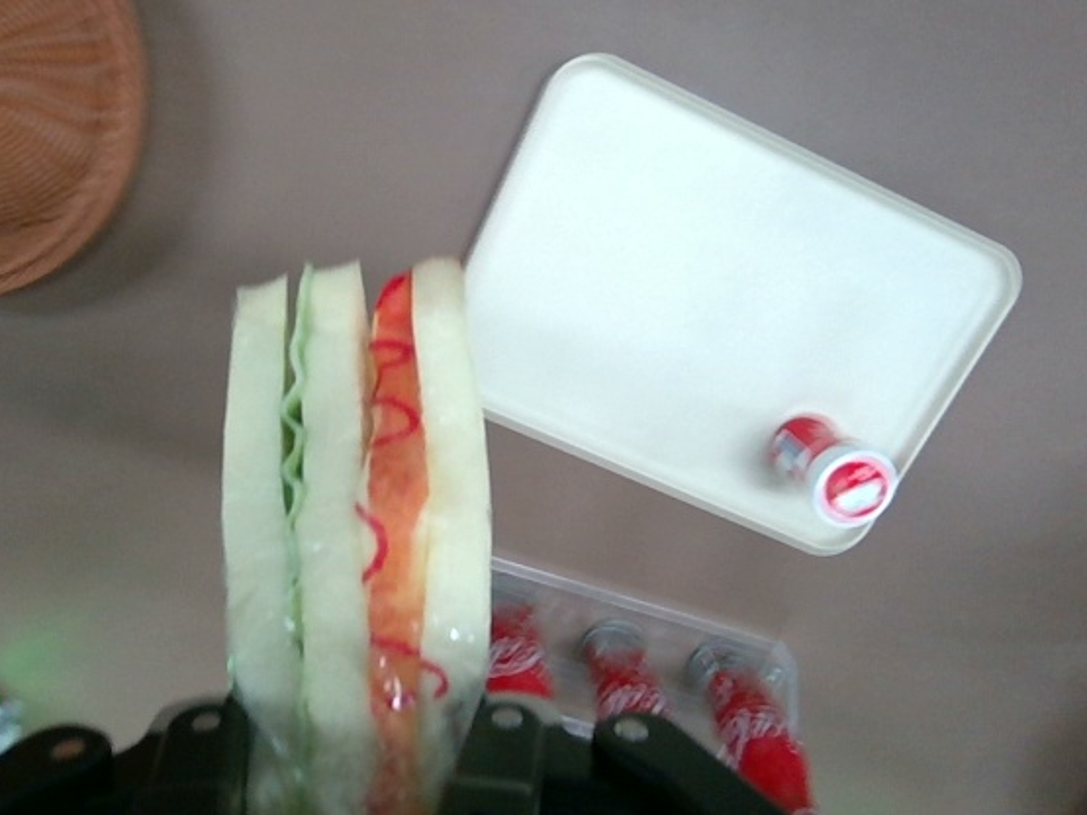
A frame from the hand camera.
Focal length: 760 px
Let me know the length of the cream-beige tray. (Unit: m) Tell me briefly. Approximately 0.378 meters.
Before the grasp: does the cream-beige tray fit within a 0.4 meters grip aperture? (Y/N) Y
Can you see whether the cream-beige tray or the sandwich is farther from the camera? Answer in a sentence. The cream-beige tray is the farther one.
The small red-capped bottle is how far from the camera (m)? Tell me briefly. Looks like 0.514 meters.
